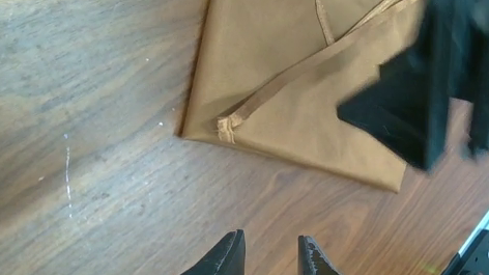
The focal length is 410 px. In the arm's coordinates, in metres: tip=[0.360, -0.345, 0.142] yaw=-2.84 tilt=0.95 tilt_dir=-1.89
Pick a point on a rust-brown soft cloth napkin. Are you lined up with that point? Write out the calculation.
Rust-brown soft cloth napkin: at (317, 0)
Spot straight below the gripper: (146, 195)
Gap right in the image ≈ 0.135 m
Gap up in the image ≈ 0.138 m
Image right, in the arm's axes = (cos(yaw), sin(yaw)) = (cos(-2.84), sin(-2.84)) = (-0.955, -0.297)
Image up, in the arm's axes = (-sin(yaw), cos(yaw)) = (0.297, -0.955)
Move = gap right × image right + gap up × image up = 0.135 × (-0.955, -0.297) + 0.138 × (0.297, -0.955) = (-0.088, -0.172) m
Goal = tip + move = (0.360, -0.345) + (-0.088, -0.172) = (0.272, -0.517) m
Distance to move = √((-0.088)² + (-0.172)²) = 0.193 m
Lined up (within 0.02 m)? 0.193 ≥ 0.02, so no
